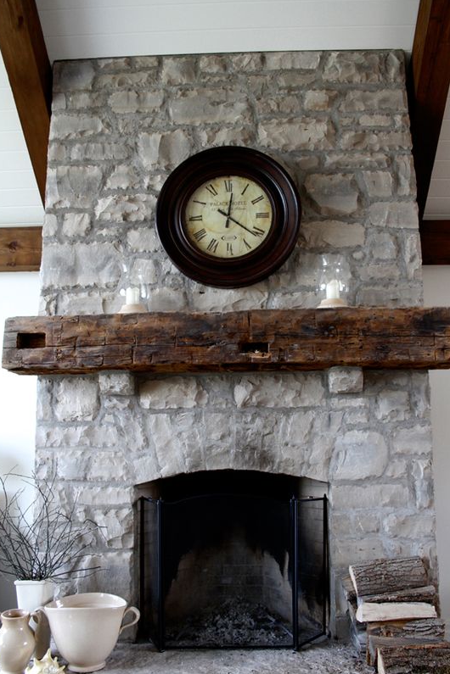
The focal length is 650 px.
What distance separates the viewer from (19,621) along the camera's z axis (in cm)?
240

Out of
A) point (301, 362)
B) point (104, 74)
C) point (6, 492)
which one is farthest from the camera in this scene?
point (6, 492)

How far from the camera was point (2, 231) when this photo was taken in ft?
13.3

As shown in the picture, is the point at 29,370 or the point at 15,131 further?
the point at 15,131

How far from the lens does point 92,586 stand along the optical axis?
108 inches

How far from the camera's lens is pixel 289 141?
9.98 ft

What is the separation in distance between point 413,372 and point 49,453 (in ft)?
5.38

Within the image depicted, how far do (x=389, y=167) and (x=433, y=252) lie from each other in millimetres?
1011

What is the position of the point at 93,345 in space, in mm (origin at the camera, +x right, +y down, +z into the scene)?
(-545, 35, 2692)

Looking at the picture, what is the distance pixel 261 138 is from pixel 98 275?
1002 mm

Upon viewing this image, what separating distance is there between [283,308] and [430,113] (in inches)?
47.9

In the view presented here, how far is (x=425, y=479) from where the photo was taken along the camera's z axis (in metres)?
2.78

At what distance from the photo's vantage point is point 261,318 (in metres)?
2.65

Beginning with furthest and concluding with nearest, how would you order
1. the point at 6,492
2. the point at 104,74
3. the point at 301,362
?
1. the point at 6,492
2. the point at 104,74
3. the point at 301,362

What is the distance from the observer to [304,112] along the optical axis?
121 inches

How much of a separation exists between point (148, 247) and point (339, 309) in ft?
3.07

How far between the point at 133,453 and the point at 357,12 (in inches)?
89.1

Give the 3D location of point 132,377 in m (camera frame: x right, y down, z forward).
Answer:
(-0.40, 0.18, 2.79)

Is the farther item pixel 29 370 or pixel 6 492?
pixel 6 492

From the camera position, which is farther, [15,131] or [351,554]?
[15,131]

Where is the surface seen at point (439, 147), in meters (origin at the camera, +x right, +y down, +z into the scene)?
(1.15, -1.02, 3.48)

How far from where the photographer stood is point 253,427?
2.82 meters

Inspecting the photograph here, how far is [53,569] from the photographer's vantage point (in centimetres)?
264
